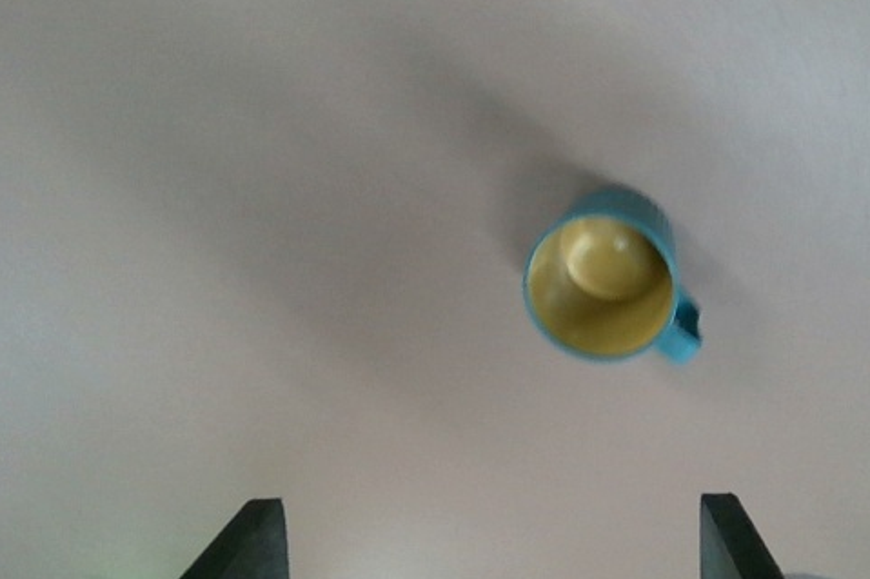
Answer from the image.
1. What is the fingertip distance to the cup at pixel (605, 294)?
29.8 cm
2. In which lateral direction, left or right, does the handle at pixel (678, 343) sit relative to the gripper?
right
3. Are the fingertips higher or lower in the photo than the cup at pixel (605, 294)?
lower
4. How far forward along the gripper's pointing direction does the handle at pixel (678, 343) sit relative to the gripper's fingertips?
22.9 cm
